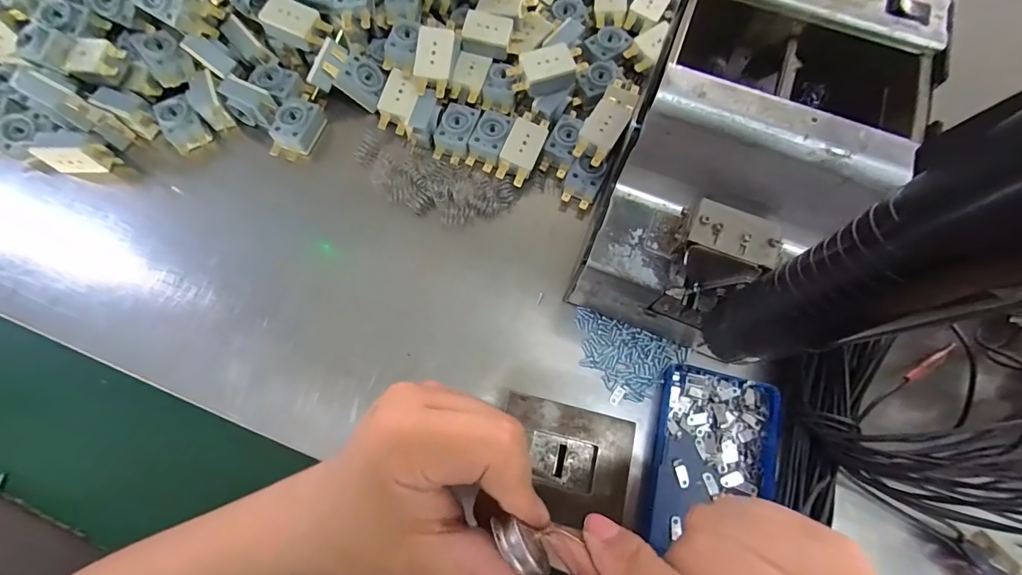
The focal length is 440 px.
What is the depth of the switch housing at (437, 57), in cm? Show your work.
Endpoints: (448, 29), (437, 97)
Real size ≈ 5.3 cm
Size in pixels = √((448 - 437)² + (97 - 29)²) = 69 px
Depth = focal length × real size / size in pixels = 440 × 5.3 / 69 = 33.8 cm
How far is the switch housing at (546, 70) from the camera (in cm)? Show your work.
Endpoints: (506, 75), (574, 56)
Real size ≈ 5.4 cm
Size in pixels = √((574 - 506)² + (75 - 56)²) = 71 px
Depth = focal length × real size / size in pixels = 440 × 5.4 / 71 = 33.5 cm
